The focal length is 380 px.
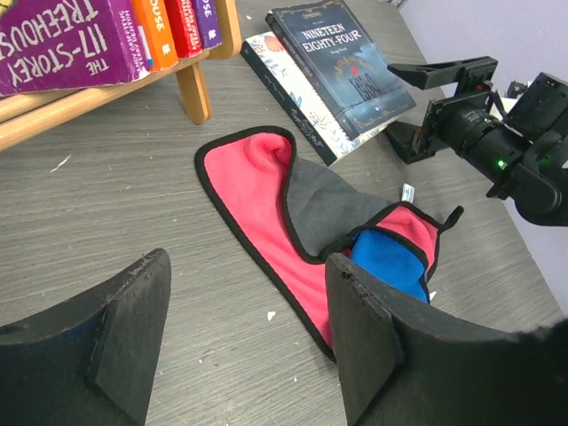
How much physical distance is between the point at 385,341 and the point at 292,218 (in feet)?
1.112

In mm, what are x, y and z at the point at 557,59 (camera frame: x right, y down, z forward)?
(419, -237, 623)

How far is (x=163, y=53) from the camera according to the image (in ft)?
0.917

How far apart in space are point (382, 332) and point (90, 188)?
319 millimetres

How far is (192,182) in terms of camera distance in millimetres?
391

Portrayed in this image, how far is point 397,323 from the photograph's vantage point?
0.081m

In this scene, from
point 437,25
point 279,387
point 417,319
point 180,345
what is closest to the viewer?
point 417,319

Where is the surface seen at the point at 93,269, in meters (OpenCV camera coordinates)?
(-0.160, 0.047, 0.308)

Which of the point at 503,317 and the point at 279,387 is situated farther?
the point at 503,317

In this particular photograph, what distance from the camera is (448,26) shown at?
29.39 inches

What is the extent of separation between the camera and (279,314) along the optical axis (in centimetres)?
38.1

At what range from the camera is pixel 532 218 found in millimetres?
418

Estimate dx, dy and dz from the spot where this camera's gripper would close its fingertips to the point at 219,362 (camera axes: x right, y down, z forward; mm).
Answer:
(-42, 113, 183)

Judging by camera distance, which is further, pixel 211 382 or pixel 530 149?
pixel 530 149

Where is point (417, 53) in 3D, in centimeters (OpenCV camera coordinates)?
(25.6, -30.8, 76.2)

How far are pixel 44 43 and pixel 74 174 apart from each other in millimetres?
113

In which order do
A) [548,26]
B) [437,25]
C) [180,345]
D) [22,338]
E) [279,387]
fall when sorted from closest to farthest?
[22,338]
[180,345]
[279,387]
[548,26]
[437,25]

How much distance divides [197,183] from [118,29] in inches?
6.87

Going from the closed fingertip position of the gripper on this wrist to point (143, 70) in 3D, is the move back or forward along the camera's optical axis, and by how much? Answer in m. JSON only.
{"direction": "forward", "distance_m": 0.122}

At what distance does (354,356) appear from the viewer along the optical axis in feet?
0.357

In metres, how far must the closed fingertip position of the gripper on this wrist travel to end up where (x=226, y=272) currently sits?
0.228

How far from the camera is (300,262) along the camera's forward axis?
41.3cm

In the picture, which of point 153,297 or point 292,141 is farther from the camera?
point 292,141

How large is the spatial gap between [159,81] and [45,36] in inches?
6.54

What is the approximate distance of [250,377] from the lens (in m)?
0.341

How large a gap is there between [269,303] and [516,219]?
1.686ft

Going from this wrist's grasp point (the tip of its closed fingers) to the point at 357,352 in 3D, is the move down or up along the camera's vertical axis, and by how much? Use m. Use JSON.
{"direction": "down", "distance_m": 0.019}
